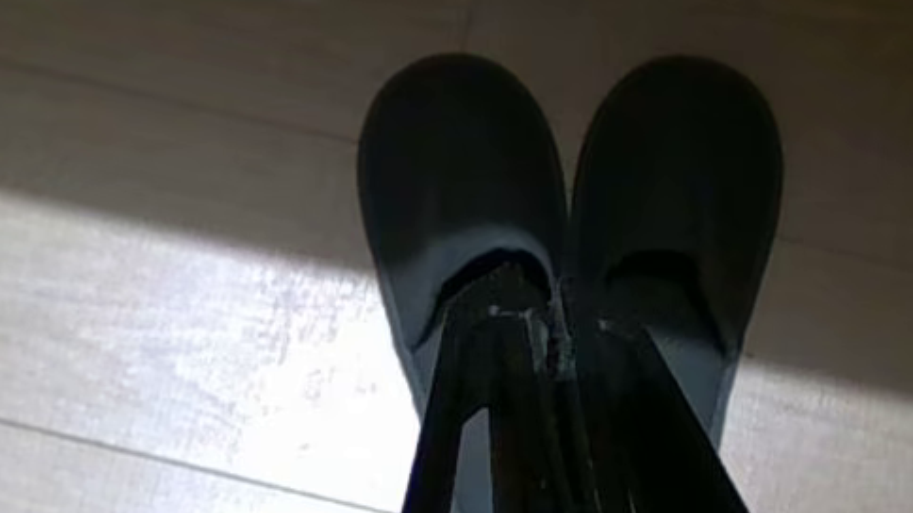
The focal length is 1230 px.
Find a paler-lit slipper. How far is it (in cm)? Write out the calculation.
Position in the image: (680, 170)
Opposite edges: (572, 212), (765, 266)
Span in pixels = sqrt((765 - 572)^2 + (266 - 212)^2) = 200 px
Physical span ≈ 10.5 cm
Depth = focal length * physical span / span in pixels = 1230 * 10.5 / 200 = 64.6 cm
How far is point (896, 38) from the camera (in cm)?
70.4
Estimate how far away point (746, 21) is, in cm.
70.3
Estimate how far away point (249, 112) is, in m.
0.68
